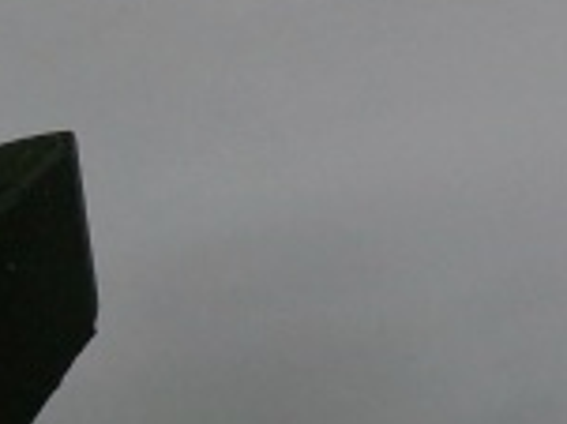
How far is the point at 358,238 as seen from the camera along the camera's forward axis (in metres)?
0.20

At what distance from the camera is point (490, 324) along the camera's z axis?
0.618 feet

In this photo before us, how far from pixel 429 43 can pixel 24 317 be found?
172mm

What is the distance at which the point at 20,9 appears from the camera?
0.24 m

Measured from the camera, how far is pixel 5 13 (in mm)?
238

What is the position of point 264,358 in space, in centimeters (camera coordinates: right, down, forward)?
(-0.3, 3.2, 18.6)

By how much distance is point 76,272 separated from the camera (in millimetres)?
93

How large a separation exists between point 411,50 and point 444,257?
0.07 m

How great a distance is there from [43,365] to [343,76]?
15.3 cm

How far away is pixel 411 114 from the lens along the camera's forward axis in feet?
0.72

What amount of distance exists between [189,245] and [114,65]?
60 mm

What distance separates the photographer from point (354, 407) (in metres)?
0.18

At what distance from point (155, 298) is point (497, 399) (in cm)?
8.0

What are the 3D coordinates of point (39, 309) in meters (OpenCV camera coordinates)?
(-0.023, 0.009, 0.087)

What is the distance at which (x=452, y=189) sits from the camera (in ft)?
0.68

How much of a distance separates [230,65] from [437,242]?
7.6 centimetres

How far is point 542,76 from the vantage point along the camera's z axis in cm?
22.5

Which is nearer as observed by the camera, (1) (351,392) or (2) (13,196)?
(2) (13,196)

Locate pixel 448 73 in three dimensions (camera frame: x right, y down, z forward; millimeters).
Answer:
(47, -40, 226)
